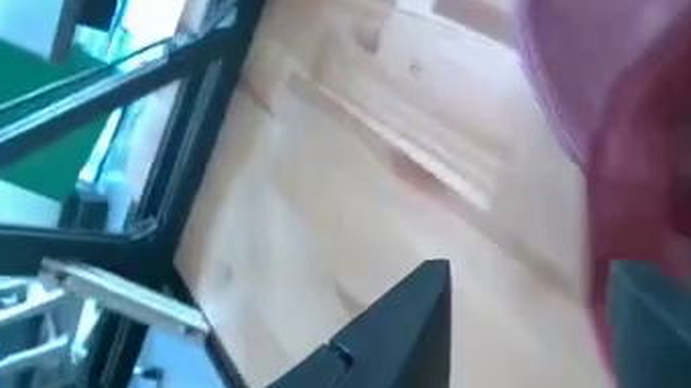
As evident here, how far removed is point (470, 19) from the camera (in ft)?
1.29

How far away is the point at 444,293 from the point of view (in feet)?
0.30

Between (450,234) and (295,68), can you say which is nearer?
(450,234)

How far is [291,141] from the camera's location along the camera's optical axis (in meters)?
0.55

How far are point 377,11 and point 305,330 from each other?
23.5cm

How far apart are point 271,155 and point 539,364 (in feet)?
1.04

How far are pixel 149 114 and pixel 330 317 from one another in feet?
1.22

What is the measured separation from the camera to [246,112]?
615mm

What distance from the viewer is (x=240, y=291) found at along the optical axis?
57.5cm

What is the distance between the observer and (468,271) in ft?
1.20

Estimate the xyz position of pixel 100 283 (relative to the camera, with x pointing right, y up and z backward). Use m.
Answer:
(-0.207, -0.077, -0.624)

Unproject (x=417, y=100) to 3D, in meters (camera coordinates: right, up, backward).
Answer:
(0.047, 0.060, -0.421)

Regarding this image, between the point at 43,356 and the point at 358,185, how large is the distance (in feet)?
9.00

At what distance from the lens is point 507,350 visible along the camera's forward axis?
33.4 centimetres

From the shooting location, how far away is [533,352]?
0.32 m

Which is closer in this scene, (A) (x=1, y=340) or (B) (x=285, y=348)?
(B) (x=285, y=348)

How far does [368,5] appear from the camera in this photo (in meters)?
0.48

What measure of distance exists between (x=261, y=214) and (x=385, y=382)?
19.94 inches

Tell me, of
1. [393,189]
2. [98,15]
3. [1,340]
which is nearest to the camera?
[393,189]

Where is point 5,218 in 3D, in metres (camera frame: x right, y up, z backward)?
(-0.281, -0.020, -0.621)

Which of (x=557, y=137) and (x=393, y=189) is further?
(x=393, y=189)

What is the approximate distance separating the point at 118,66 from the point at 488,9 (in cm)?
36.4

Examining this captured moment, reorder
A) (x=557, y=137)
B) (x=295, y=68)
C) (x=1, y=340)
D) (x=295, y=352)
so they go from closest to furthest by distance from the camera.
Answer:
1. (x=557, y=137)
2. (x=295, y=352)
3. (x=295, y=68)
4. (x=1, y=340)
